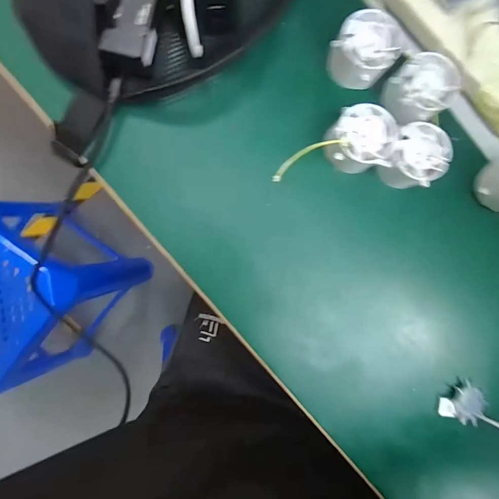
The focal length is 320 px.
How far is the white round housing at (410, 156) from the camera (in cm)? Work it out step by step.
Edges: (376, 167), (449, 167)
Real size ≈ 6.6 cm
Apparent size = 449 - 376 = 73 px
Depth = focal length * real size / apparent size = 320 * 6.6 / 73 = 28.9 cm
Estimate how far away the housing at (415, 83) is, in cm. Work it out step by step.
Edges: (392, 116), (452, 61)
Real size ≈ 7.2 cm
Apparent size = sqrt((452 - 392)^2 + (116 - 61)^2) = 81 px
Depth = focal length * real size / apparent size = 320 * 7.2 / 81 = 28.4 cm
